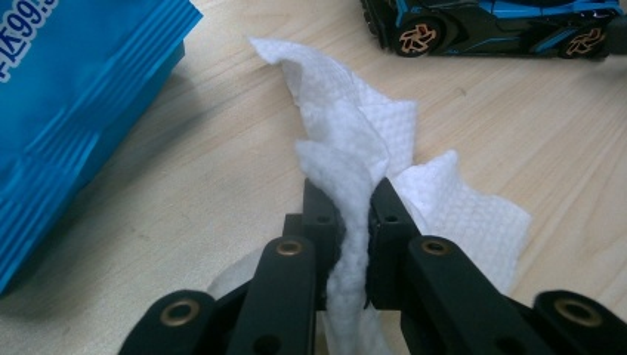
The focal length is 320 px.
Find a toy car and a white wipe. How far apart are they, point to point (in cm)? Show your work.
Toy car: at (445, 27), depth ≈ 14.6 cm
White wipe: at (360, 124), depth ≈ 9.6 cm
Offset in the image plane ≈ 7.1 cm
Depth offset = 14.6 − 9.6 = 5.0 cm
Straight-line distance = √(offset in the image plane² + depth offset²) = √(7.1² + 5.0²) = 8.7 cm
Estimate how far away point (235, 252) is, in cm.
10.8
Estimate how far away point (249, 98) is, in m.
0.138
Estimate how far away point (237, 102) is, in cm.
13.7
